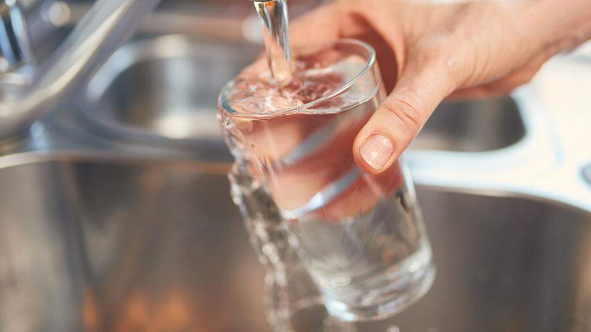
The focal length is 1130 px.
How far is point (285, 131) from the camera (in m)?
0.499
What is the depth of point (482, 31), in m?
0.582
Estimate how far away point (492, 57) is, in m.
0.589
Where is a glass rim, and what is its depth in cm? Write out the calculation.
Position in the image: (314, 101)
Endpoints: (228, 113), (376, 61)
Span in the image = √((376 - 228)² + (113 - 61)²) = 157 px
Actual span ≈ 7.0 cm
Distance = focal length × actual span / span in the image = 1130 × 7.0 / 157 = 50.4 cm
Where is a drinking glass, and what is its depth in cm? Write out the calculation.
Position in the image: (335, 190)
Endpoints: (300, 62), (389, 316)
Span in the image = √((389 - 300)² + (316 - 62)²) = 269 px
Actual span ≈ 12.5 cm
Distance = focal length × actual span / span in the image = 1130 × 12.5 / 269 = 52.5 cm
